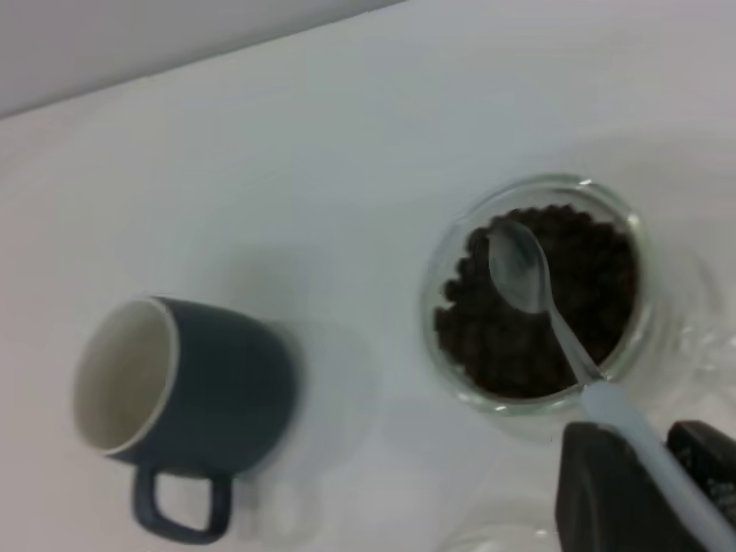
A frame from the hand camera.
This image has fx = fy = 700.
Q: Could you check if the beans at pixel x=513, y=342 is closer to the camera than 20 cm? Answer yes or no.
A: no
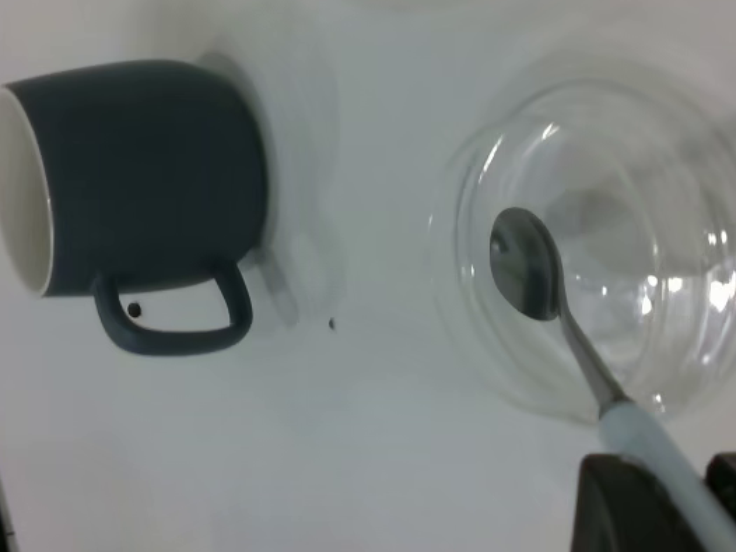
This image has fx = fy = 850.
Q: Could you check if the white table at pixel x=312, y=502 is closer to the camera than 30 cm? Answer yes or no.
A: no
